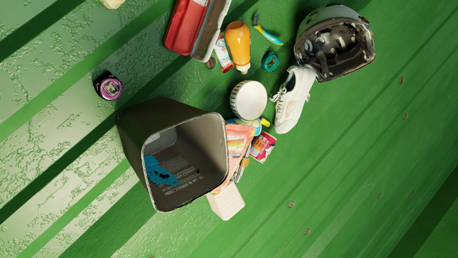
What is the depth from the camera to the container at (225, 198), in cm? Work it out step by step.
Edge pixels: (209, 193), (224, 220)
Real span parallel to the image plane ≈ 9.9 cm
Apparent span = √((224 - 209)² + (220 - 193)²) = 31 px
Focal length ≈ 330 px
Distance = focal length × real span / apparent span = 330 × 9.9 / 31 = 105.4 cm
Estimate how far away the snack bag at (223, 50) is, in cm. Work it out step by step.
Edge pixels: (219, 34), (231, 68)
Real span parallel to the image plane ≈ 9.8 cm
Apparent span = √((231 - 219)² + (68 - 34)²) = 36 px
Distance = focal length × real span / apparent span = 330 × 9.8 / 36 = 89.8 cm
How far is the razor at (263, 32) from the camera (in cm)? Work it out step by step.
Edge pixels: (254, 13), (280, 45)
Real span parallel to the image plane ≈ 11.8 cm
Apparent span = √((280 - 254)² + (45 - 13)²) = 41 px
Distance = focal length × real span / apparent span = 330 × 11.8 / 41 = 95.0 cm
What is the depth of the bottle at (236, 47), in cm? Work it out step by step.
Edge pixels: (241, 21), (242, 74)
Real span parallel to the image plane ≈ 14.4 cm
Apparent span = √((242 - 241)² + (74 - 21)²) = 53 px
Distance = focal length × real span / apparent span = 330 × 14.4 / 53 = 89.7 cm
